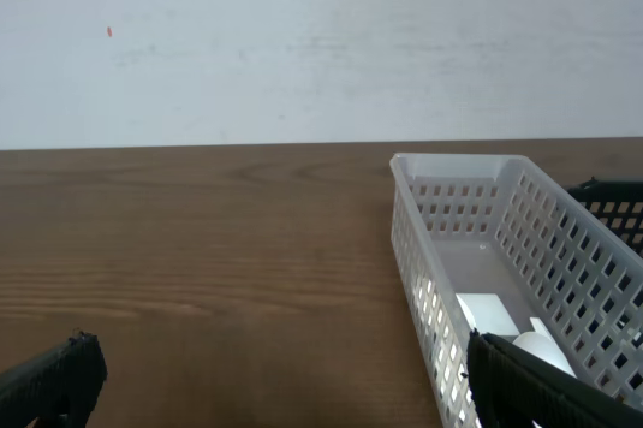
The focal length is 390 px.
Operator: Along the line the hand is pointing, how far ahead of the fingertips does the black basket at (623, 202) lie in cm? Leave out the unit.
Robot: 23.1
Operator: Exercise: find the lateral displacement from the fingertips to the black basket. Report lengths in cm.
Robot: right by 29.2
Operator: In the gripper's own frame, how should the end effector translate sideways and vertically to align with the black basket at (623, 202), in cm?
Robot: right by 29.2 and down by 6.2
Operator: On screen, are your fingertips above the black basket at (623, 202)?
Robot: no
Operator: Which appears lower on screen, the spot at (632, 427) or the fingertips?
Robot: the spot at (632, 427)
